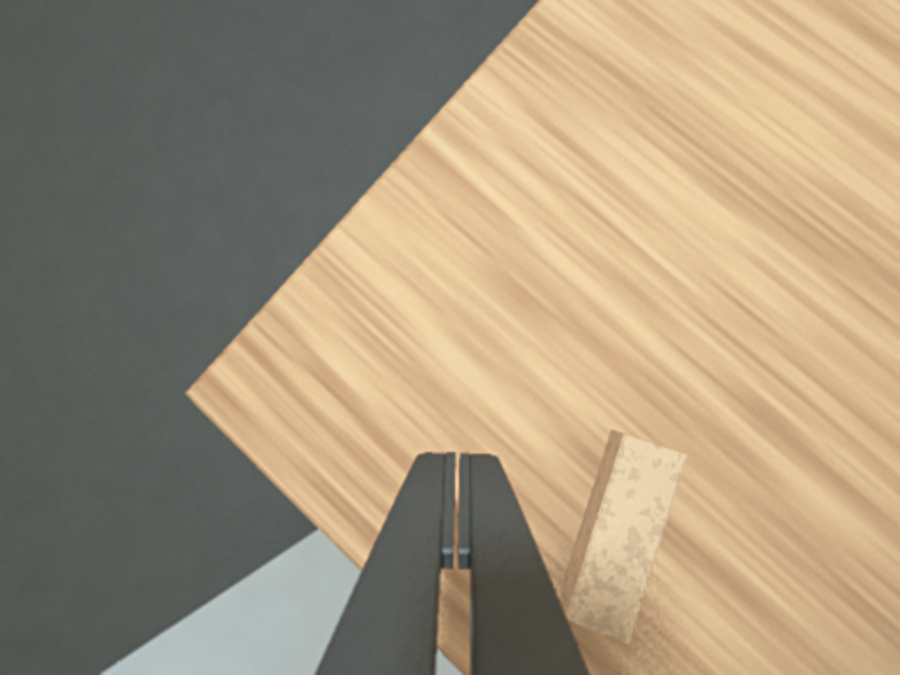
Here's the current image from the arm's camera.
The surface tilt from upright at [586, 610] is 90°.
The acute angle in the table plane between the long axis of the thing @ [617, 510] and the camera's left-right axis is 71°.
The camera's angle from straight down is 9°.
